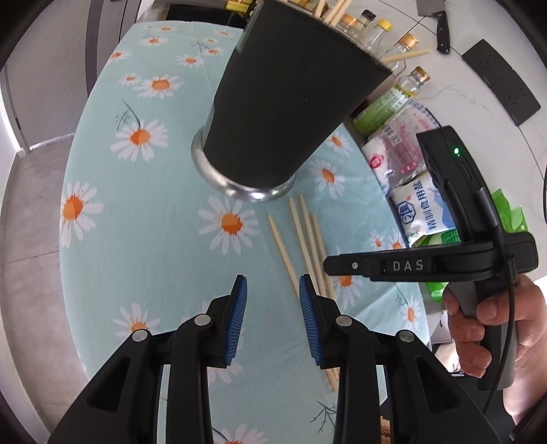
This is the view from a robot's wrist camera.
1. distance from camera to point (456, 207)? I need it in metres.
0.096 metres
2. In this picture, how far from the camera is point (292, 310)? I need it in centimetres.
17.7 centimetres
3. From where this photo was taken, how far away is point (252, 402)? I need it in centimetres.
12.8 centimetres
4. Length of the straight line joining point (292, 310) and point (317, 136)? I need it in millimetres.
146 millimetres
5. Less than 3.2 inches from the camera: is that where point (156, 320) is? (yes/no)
No
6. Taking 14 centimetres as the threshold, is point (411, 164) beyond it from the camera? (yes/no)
Yes
